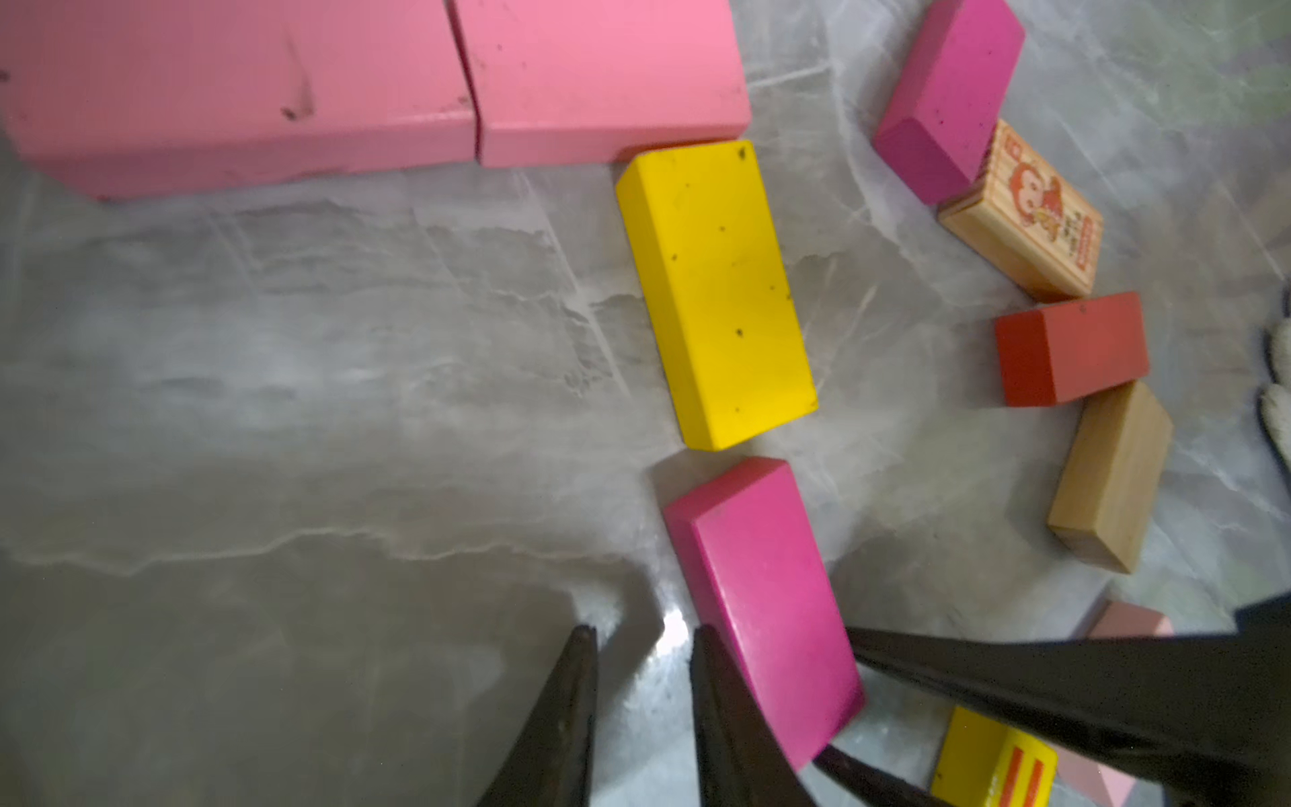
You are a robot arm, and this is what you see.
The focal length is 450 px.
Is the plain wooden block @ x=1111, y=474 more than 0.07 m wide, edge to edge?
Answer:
no
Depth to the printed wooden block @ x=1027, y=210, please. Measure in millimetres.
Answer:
approx. 141 mm
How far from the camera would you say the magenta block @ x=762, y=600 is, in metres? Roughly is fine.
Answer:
approx. 0.10 m
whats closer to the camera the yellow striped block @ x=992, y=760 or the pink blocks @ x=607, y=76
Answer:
the pink blocks
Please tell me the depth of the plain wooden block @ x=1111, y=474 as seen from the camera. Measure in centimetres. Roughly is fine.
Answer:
approx. 16 cm
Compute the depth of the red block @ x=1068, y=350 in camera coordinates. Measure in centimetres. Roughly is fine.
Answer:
approx. 15 cm
